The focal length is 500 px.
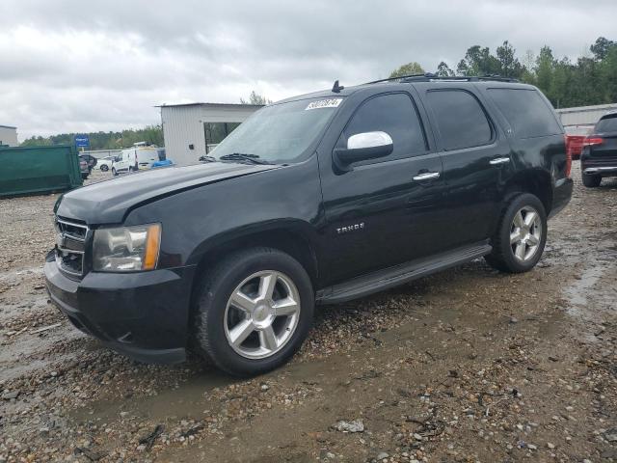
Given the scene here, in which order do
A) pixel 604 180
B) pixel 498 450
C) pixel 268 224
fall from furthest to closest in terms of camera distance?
pixel 604 180 > pixel 268 224 > pixel 498 450

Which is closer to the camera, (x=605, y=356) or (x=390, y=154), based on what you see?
(x=605, y=356)

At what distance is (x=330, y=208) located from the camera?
336 cm

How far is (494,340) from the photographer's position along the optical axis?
3512mm

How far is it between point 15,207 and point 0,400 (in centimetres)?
1263

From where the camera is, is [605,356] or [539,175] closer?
[605,356]

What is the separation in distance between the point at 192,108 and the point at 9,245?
22010 millimetres

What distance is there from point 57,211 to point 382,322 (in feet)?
8.20

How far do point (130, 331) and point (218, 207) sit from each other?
0.84 m

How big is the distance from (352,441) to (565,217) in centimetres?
695

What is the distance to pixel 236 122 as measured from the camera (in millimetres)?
29953

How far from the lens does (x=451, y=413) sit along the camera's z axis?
2658 millimetres

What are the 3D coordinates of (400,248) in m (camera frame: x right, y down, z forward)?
(0.71, 0.13, 3.82)

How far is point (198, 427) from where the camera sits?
265 cm

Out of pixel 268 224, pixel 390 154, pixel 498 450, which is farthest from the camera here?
pixel 390 154

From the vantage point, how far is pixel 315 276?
3.43 meters

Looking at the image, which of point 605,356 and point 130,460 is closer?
point 130,460

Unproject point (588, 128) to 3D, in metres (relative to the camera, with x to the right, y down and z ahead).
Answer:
(11.21, -4.11, 19.97)

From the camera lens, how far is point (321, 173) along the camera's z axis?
11.1 ft

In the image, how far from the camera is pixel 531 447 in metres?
2.35

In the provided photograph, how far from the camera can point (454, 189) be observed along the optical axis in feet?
13.5

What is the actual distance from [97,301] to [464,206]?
9.66 ft

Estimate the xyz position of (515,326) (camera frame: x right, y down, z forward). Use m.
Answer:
(1.55, 0.71, 3.74)
